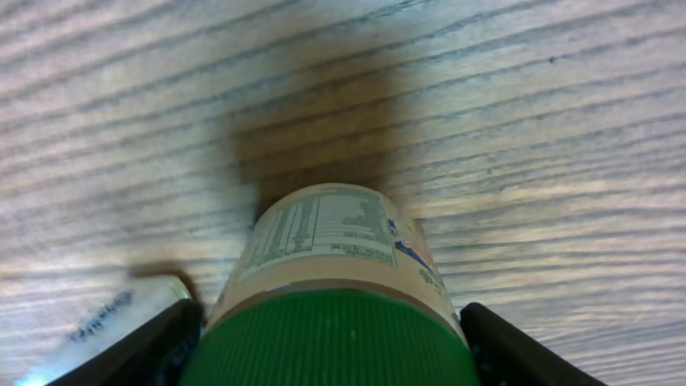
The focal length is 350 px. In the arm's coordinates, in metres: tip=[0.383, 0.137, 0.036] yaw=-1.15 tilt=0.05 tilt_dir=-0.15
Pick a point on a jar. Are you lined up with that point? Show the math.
Jar: at (321, 241)
Where the gripper would land: (337, 240)
Gap right in the image ≈ -0.005 m
Gap up in the image ≈ 0.026 m
Image right, in the arm's axes = (cos(yaw), sin(yaw)) = (cos(-1.15), sin(-1.15)) = (0.408, -0.913)
Image up, in the arm's axes = (-sin(yaw), cos(yaw)) = (0.913, 0.408)
Move = gap right × image right + gap up × image up = -0.005 × (0.408, -0.913) + 0.026 × (0.913, 0.408) = (0.022, 0.015) m
Goal = tip + move = (0.383, 0.137) + (0.022, 0.015) = (0.405, 0.152) m
Length of the move = √(0.022² + 0.015²) = 0.027 m
Lined up (within 0.02 m)? 0.027 ≥ 0.02, so no
